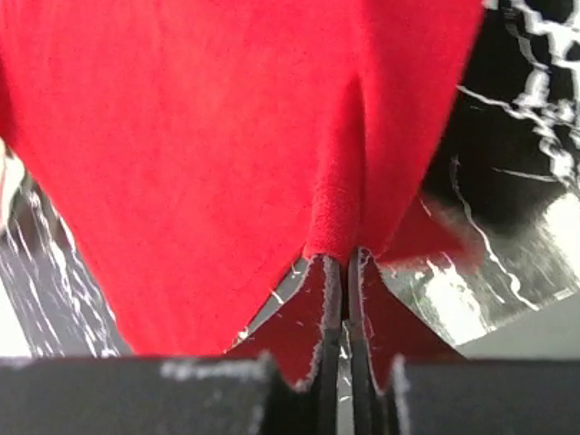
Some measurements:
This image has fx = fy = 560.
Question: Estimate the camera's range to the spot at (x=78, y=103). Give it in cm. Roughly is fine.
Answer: 58 centimetres

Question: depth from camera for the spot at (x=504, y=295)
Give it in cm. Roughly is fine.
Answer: 28 centimetres

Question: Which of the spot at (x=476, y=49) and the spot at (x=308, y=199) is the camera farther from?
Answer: the spot at (x=308, y=199)

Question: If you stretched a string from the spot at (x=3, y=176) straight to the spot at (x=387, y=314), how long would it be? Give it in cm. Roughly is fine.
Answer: 75 centimetres

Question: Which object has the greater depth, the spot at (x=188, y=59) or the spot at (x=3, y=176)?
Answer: the spot at (x=3, y=176)

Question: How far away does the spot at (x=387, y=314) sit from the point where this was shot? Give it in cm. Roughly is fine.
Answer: 10 centimetres

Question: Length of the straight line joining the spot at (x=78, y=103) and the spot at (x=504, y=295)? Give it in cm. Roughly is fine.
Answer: 47 centimetres

